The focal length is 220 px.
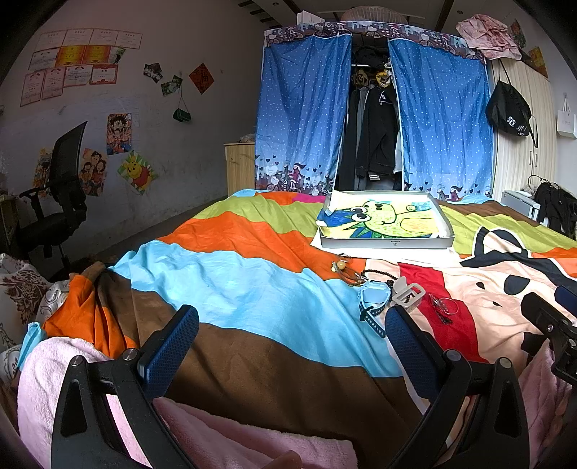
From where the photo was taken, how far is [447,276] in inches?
16.27

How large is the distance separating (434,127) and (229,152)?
160.2cm

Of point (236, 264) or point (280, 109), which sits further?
point (280, 109)

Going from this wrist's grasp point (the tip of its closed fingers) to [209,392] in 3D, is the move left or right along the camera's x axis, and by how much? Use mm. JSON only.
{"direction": "left", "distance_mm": 87}

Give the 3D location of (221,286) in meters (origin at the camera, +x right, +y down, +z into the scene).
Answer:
(-0.122, 0.078, 0.380)

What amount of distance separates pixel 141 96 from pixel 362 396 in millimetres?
2436

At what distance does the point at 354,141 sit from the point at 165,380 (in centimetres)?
144.2

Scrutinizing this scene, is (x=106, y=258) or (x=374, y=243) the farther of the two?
(x=106, y=258)

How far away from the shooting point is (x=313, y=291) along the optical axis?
0.383 metres

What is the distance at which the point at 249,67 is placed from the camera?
2530mm

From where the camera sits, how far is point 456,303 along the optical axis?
319 millimetres

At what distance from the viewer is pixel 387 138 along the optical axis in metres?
1.216

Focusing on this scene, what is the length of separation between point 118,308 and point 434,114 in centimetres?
163.7

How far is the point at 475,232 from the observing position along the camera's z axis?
501 mm

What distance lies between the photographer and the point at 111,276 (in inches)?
15.01

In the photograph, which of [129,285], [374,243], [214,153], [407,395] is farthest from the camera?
[214,153]

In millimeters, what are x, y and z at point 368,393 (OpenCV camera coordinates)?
(92, 176, 204)

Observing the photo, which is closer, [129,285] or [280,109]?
[129,285]

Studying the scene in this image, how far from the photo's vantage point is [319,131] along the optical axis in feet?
4.171

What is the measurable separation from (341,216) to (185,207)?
84.09 inches

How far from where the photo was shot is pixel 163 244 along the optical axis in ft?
1.708

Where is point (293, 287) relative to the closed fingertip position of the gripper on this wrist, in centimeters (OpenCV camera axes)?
(0.6, 4.2, 24.9)

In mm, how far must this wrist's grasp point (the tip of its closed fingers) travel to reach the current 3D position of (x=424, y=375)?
87

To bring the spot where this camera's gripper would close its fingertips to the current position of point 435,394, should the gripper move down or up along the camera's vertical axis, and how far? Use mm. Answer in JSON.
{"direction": "down", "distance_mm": 18}

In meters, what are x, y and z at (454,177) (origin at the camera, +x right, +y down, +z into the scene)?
(1.013, -0.404, 1.037)

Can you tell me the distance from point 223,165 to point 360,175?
199.2 centimetres

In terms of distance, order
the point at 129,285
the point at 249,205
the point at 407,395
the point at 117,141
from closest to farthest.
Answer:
the point at 407,395 < the point at 129,285 < the point at 249,205 < the point at 117,141
